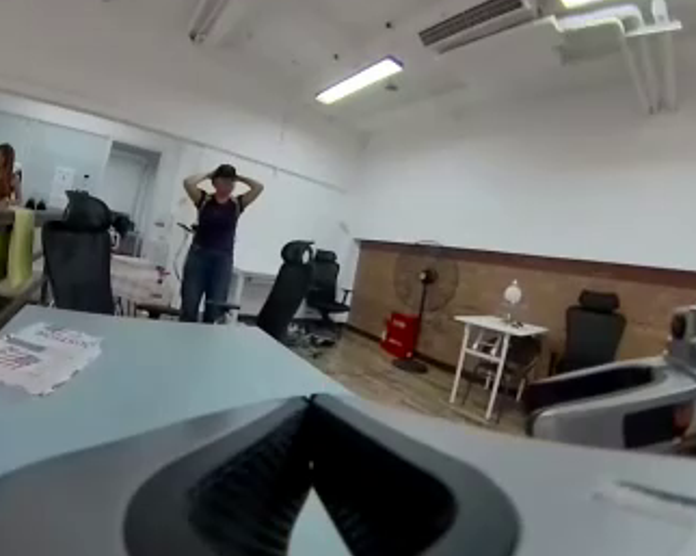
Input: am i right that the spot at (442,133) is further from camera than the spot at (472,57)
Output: yes
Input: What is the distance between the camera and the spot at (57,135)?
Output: 3.30 metres
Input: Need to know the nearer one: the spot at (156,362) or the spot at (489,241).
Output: the spot at (156,362)
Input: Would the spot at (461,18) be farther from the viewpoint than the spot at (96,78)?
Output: no
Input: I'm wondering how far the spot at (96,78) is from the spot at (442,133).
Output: 4.14 metres
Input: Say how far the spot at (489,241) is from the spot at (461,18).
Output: 2.18 metres
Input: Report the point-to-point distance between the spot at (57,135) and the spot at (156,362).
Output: 5.11 metres
